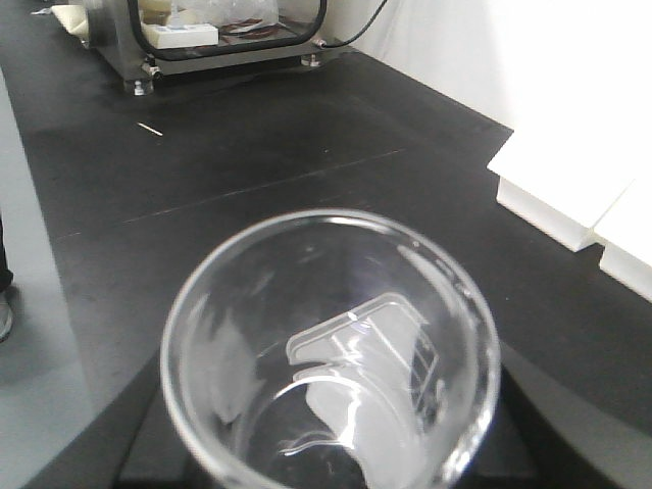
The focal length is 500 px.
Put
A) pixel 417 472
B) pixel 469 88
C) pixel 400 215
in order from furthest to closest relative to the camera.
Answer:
pixel 469 88 → pixel 400 215 → pixel 417 472

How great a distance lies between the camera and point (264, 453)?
111mm

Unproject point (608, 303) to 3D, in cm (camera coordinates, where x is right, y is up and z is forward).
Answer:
(30.1, -6.3, 54.6)

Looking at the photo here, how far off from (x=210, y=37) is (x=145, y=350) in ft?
2.364

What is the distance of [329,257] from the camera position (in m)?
0.117

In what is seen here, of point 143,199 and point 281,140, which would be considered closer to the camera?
point 143,199

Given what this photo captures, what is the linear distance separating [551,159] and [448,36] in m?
0.441

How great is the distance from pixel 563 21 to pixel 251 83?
0.569 m

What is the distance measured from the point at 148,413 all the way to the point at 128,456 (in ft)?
0.036

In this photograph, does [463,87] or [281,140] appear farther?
[463,87]

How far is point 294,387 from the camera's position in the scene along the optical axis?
11.9cm

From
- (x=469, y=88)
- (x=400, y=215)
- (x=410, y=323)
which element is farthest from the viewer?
(x=469, y=88)

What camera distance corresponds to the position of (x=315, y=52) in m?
1.068

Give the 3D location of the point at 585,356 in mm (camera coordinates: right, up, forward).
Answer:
(245, -106, 486)

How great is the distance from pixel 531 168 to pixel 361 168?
0.791 ft

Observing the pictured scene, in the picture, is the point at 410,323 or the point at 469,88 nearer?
the point at 410,323

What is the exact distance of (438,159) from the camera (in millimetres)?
794

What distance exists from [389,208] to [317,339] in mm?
565

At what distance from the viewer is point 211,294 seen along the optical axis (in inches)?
4.18

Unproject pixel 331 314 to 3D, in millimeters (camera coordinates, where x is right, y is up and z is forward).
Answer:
(1, -17, 122)

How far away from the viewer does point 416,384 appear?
111 millimetres

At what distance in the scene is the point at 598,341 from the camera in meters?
0.503

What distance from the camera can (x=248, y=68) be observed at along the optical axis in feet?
3.526
